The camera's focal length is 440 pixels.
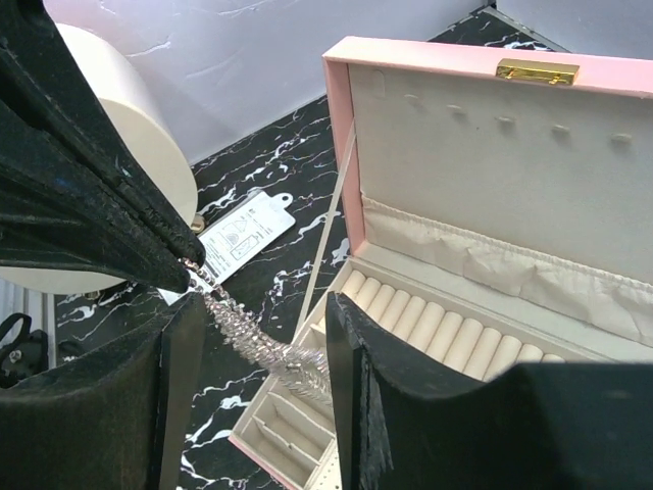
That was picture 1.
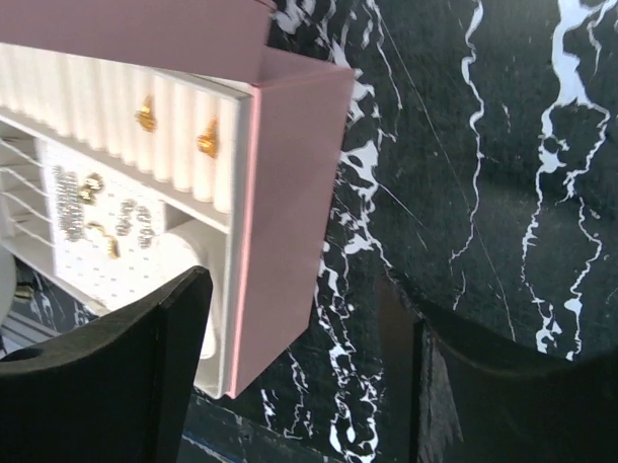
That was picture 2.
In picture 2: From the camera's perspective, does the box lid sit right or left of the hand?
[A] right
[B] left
B
